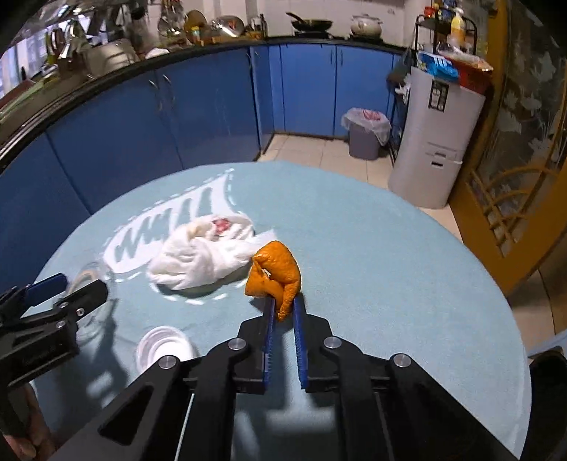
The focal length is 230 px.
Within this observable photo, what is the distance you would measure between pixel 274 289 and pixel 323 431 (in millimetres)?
87

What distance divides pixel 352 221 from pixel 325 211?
25 mm

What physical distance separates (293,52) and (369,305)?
1603 mm

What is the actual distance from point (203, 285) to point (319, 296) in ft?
0.27

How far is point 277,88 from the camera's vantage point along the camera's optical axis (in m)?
1.39

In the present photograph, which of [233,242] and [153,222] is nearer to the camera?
[233,242]

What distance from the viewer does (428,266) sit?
15.2 centimetres

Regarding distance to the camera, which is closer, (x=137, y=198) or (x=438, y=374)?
(x=438, y=374)

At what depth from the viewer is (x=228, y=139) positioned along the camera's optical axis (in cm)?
100.3

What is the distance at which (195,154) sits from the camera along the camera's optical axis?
2.558ft

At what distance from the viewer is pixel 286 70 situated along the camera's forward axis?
1269 mm

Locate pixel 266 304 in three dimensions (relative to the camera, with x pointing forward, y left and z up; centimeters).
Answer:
(10.7, 0.8, -3.6)

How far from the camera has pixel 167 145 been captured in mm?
618

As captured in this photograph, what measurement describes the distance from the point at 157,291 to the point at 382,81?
1614 millimetres

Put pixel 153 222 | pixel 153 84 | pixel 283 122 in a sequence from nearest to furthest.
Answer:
pixel 153 222, pixel 153 84, pixel 283 122

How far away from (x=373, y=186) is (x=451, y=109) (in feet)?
2.95

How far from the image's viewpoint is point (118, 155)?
0.44 metres

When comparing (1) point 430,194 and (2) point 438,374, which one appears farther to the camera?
(1) point 430,194

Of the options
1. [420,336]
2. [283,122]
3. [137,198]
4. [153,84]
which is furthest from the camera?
[283,122]

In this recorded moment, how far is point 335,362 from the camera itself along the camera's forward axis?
6.9 cm

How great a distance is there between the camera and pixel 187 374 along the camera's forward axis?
0.06 meters

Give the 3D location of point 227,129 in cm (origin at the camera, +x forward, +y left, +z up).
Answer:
(97.4, 26.5, 48.3)

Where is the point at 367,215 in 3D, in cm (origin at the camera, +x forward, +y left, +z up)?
(19.2, -7.5, 1.4)
